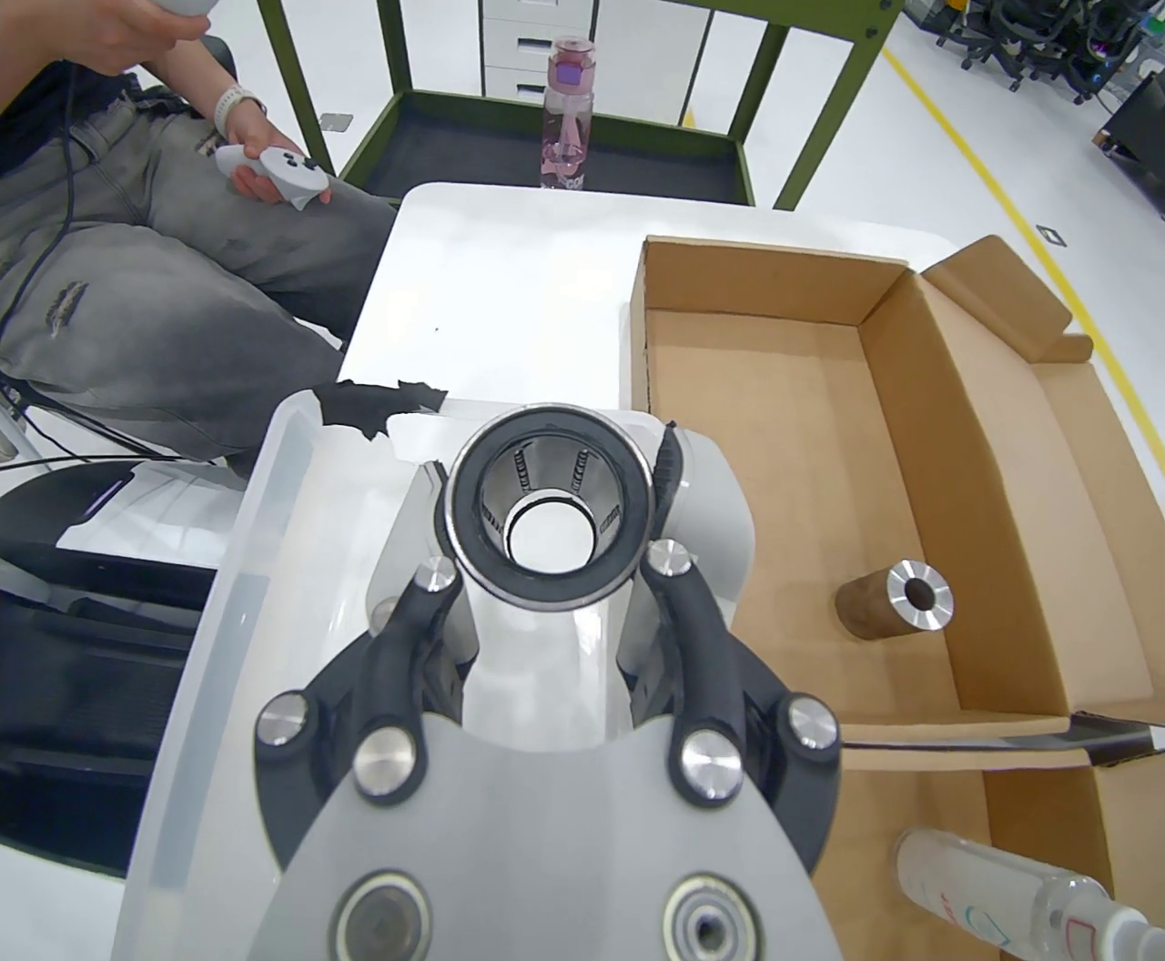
1.9 cm wide hole, the metal cylinder pass or not
(A) No
(B) Yes
(A) No
What would a ruler say the metal cylinder is, lengthwise?
(A) 28 cm
(B) 6 cm
(C) 13 cm
(B) 6 cm
Let me check the distance from the metal cylinder at (897,602) to the pink bottle at (565,117).
(A) 34 cm
(B) 15 cm
(C) 162 cm
(D) 74 cm
(D) 74 cm
